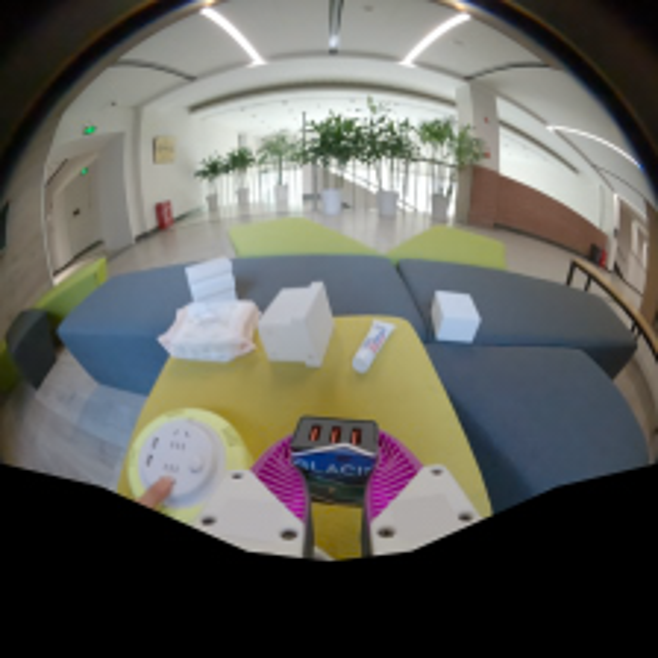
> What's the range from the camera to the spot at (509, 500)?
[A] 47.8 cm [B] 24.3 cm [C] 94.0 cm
B
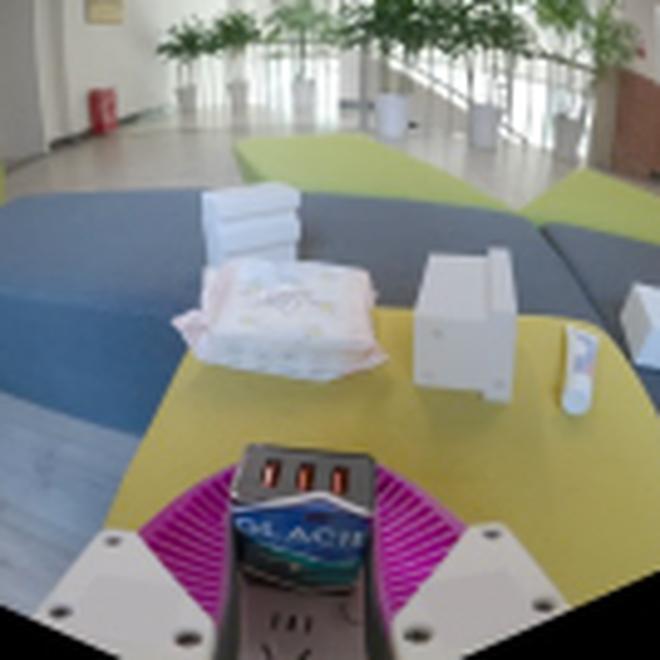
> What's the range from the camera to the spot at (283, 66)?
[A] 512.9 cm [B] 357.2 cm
A
